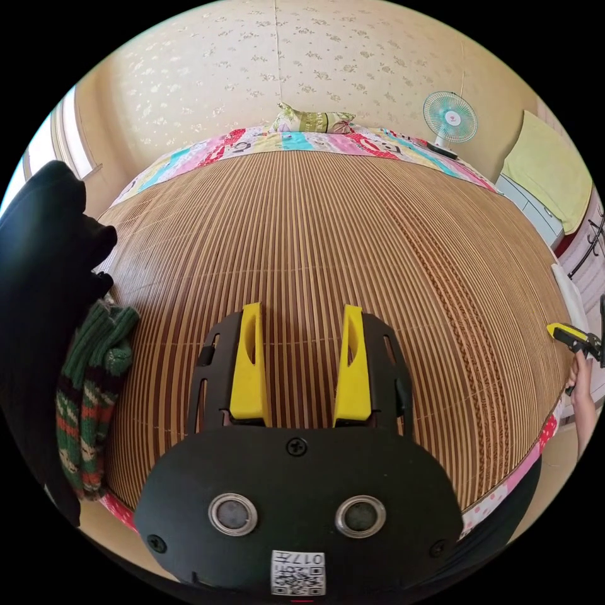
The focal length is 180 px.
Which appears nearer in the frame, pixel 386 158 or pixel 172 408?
pixel 172 408

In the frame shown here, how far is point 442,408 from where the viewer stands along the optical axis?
0.419 feet

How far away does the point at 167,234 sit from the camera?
0.843ft

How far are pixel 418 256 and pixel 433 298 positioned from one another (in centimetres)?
7.4

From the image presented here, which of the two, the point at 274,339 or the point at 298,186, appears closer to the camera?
the point at 274,339

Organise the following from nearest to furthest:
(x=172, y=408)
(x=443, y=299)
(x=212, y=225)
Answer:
(x=172, y=408)
(x=443, y=299)
(x=212, y=225)

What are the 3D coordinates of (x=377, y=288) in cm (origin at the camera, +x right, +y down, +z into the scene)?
(8.3, -2.4, 19.4)

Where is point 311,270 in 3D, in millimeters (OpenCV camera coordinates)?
(6, -45, 206)

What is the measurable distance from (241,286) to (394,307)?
0.175 m

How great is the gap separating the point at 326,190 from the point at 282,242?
177 millimetres

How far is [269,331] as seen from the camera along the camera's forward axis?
0.170m

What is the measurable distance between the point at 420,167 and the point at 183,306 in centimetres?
82.6

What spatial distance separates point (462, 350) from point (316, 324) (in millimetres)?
176

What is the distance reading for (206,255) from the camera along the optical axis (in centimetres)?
22.3

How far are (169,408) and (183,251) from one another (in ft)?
0.725

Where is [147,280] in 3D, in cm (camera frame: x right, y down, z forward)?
(-24.6, -4.5, 20.8)

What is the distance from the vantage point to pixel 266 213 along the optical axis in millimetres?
268

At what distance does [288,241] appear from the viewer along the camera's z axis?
0.234 metres

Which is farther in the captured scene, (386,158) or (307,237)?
(386,158)

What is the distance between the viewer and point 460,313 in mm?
176

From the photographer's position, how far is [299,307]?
18.3 cm

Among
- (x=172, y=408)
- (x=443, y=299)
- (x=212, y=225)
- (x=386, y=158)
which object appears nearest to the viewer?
(x=172, y=408)

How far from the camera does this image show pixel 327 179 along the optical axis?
334 millimetres
